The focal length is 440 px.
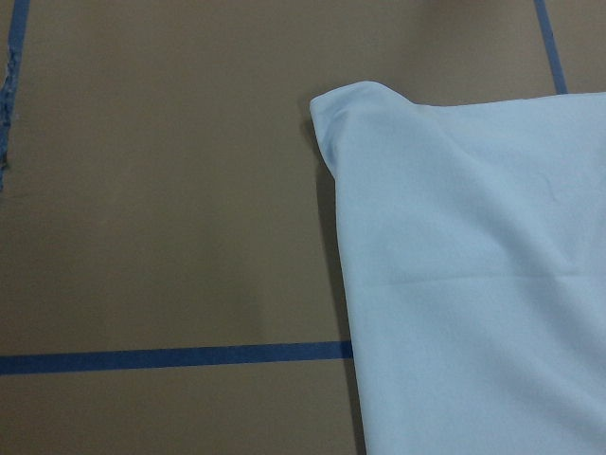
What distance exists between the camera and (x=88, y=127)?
28.2 cm

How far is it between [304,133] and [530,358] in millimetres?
207

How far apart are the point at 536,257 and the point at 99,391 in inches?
11.08

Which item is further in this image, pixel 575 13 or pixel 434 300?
pixel 575 13

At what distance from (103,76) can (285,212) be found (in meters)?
0.153

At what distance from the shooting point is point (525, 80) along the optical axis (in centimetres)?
34.3

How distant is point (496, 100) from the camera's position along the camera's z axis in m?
0.333

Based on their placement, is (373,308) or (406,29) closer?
(373,308)

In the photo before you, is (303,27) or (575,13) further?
(575,13)

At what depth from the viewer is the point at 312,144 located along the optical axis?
11.85 inches

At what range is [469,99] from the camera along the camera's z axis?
0.329m

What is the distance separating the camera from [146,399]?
0.793 feet

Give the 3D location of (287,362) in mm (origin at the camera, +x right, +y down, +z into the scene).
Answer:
(-9, 77, 257)

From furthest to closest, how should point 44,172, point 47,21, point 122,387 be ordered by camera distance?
point 47,21, point 44,172, point 122,387

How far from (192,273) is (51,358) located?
0.288ft

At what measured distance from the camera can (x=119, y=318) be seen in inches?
9.91

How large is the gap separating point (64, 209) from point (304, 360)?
6.67 inches

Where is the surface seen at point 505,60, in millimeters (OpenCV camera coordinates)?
(158, -133, 345)

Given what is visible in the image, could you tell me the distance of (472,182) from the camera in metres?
0.300

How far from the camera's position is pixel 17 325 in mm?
244

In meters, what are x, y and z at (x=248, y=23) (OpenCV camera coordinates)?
(-0.040, -0.151, 0.321)

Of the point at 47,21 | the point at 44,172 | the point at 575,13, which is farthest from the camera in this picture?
the point at 575,13

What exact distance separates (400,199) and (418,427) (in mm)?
138
